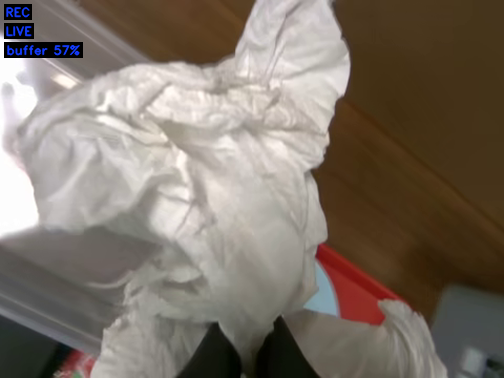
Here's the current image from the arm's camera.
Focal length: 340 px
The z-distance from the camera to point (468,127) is 37 cm.
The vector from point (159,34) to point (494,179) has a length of 44 cm.
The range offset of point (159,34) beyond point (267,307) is 28 cm.
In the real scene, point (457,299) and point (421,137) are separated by 20 cm, point to point.
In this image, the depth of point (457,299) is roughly 40 cm.
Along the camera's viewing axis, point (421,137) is 42 cm out.
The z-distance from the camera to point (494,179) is 43 cm.
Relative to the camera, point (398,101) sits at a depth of 38 cm.
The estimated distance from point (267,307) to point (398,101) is 37 cm.
